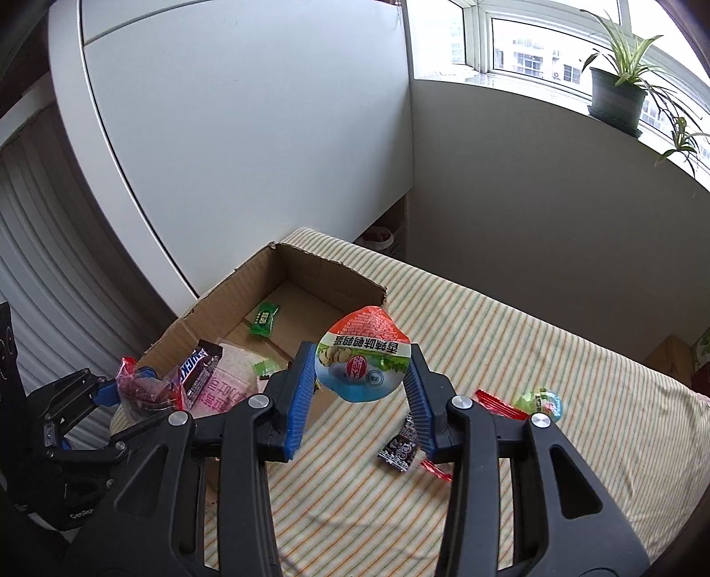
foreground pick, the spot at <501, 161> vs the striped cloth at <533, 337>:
The striped cloth at <533, 337>.
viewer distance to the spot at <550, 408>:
18 centimeters.
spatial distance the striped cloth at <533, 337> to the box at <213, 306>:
36 centimeters.
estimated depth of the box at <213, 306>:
28 centimeters.
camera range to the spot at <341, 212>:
54 centimeters.
